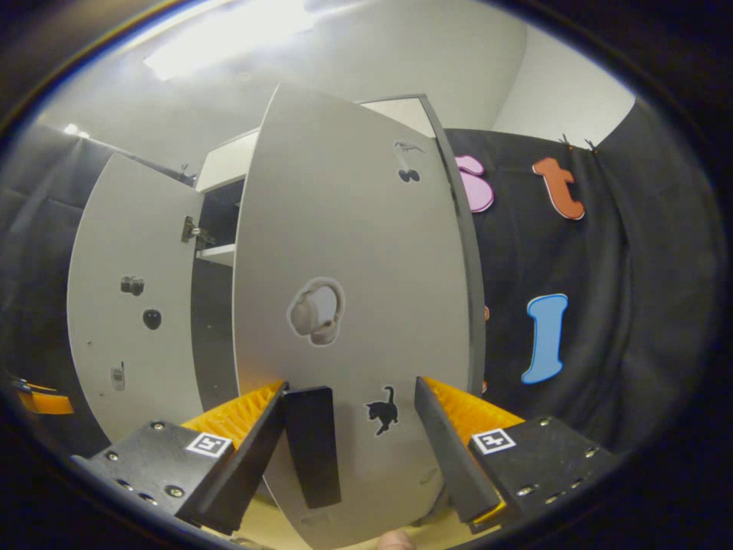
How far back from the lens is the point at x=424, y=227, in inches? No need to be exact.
about 10 inches

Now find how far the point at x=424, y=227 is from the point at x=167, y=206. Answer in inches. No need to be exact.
about 18 inches

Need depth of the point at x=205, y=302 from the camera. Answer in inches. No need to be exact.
about 17 inches

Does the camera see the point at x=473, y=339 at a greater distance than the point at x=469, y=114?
no

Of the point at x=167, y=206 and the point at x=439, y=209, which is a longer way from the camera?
the point at x=167, y=206

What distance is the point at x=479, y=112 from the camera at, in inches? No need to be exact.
about 76 inches

